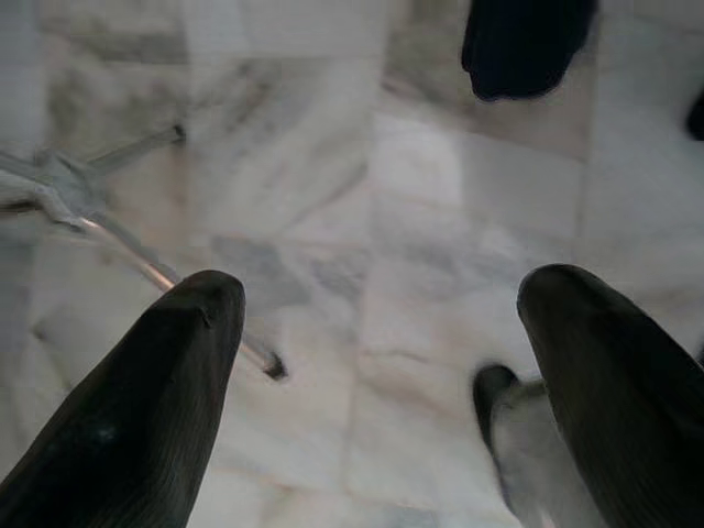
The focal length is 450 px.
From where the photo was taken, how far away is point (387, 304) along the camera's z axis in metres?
0.64

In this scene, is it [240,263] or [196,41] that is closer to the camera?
[240,263]

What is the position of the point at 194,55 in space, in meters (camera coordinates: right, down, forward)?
(-0.297, -0.374, 0.799)

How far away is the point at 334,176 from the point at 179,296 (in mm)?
614

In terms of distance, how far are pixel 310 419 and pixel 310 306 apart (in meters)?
0.16

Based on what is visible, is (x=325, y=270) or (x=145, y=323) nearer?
(x=145, y=323)

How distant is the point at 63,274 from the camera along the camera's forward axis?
32.15 inches

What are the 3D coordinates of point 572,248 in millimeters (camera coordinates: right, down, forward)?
(289, -20, 604)

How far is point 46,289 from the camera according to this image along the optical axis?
2.699 ft

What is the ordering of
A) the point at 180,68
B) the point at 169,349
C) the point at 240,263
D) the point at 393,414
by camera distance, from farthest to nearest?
the point at 180,68 → the point at 240,263 → the point at 393,414 → the point at 169,349

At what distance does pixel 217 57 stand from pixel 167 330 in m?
0.84

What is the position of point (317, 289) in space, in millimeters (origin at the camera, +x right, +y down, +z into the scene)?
(-61, 39, 656)

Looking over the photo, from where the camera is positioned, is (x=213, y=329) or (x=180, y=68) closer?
(x=213, y=329)

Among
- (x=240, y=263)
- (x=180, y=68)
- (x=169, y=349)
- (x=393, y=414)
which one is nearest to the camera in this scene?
(x=169, y=349)

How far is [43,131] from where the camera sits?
83.4 centimetres

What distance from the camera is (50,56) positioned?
854 millimetres

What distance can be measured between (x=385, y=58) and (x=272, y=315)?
1.419ft

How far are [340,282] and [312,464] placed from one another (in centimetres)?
25.8

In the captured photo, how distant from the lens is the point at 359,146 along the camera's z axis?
26.67 inches

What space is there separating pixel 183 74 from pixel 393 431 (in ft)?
2.30

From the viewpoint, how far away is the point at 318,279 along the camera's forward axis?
2.158 ft

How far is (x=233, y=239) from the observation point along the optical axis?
2.291ft

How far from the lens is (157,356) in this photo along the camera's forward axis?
0.06 metres
